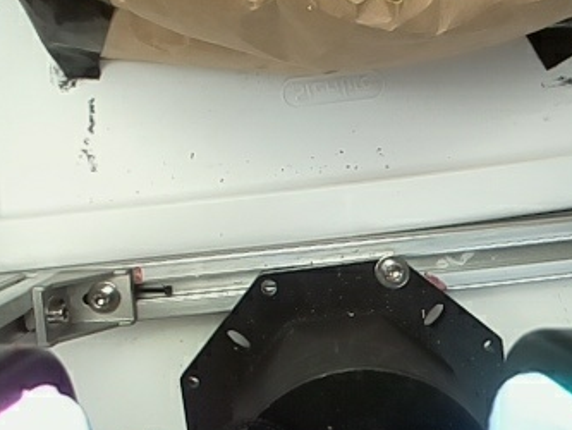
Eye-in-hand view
Is the spot at pixel (217, 226) more than 38 cm from where the picture was taken? Answer: no
Is the spot at pixel (52, 98) more than 10 cm from where the picture was taken? Answer: yes
Is the spot at pixel (232, 92) more than 50 cm from where the picture was taken? Answer: no
Is the spot at pixel (414, 112) more than 60 cm from where the picture was taken? Answer: no
Is the spot at pixel (320, 143) more than 70 cm from where the picture was taken? Answer: no
